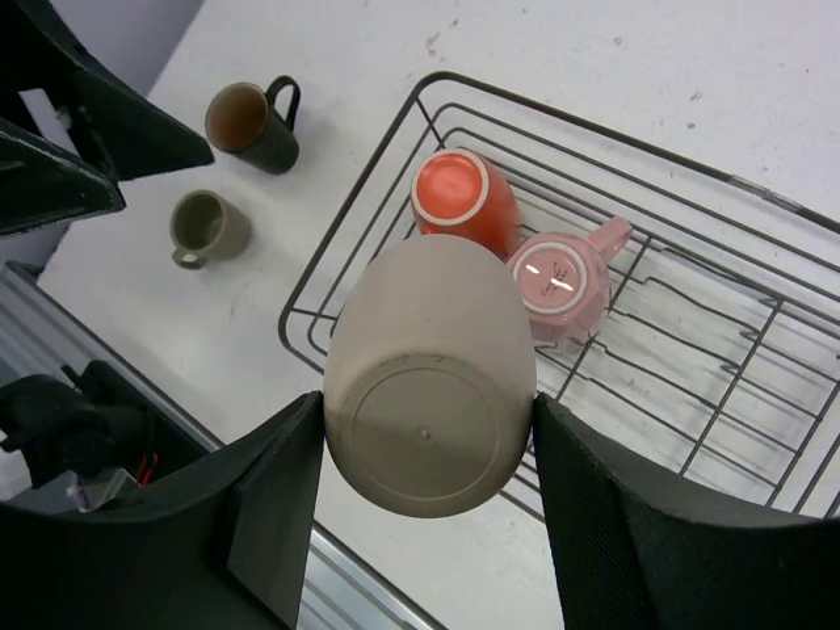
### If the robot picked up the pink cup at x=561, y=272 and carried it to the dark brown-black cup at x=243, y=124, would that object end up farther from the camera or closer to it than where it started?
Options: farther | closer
farther

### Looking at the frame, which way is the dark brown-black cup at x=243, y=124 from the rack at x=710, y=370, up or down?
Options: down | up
up

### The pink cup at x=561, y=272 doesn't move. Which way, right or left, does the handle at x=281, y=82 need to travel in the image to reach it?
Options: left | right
right

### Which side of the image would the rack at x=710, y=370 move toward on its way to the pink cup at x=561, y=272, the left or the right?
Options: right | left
left

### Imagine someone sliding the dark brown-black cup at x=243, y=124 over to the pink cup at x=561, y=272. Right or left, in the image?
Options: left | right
right

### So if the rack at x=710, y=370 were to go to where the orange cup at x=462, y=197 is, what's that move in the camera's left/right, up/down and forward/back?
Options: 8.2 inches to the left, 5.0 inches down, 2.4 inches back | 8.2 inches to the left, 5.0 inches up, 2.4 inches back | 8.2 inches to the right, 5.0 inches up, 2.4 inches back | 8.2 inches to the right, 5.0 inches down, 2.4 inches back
8.2 inches to the left, 5.0 inches up, 2.4 inches back

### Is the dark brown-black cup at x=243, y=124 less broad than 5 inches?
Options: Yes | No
Yes

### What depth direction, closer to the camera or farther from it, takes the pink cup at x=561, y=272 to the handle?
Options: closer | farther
farther

